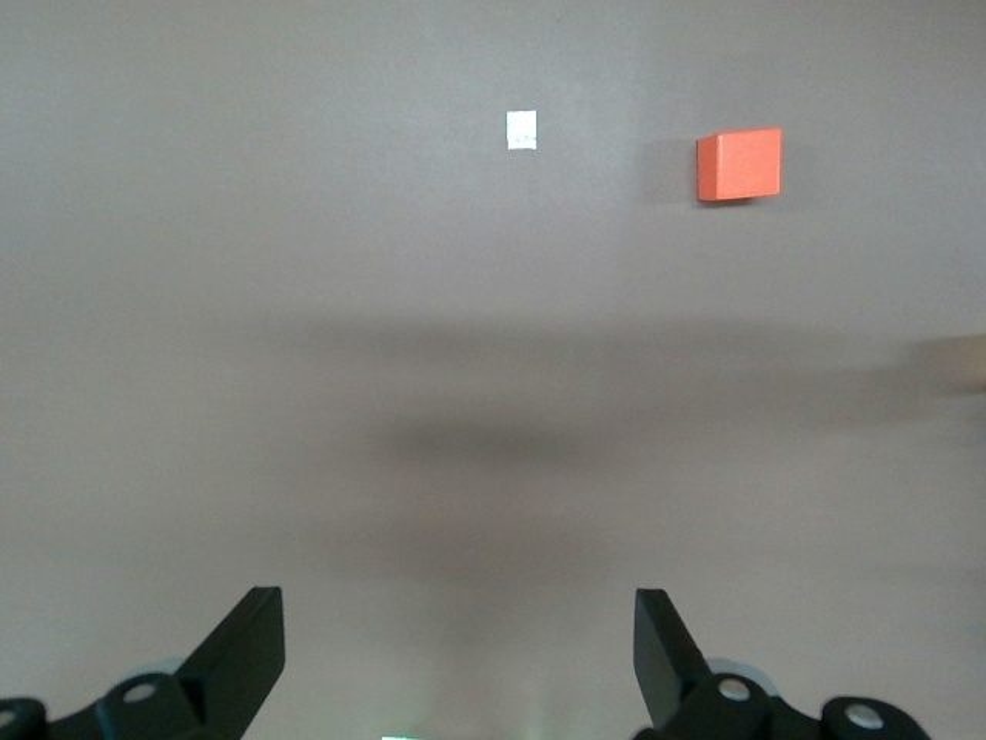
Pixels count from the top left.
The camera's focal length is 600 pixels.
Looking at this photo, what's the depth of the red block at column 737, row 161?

45.6 centimetres

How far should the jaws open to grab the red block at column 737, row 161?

6.0 centimetres

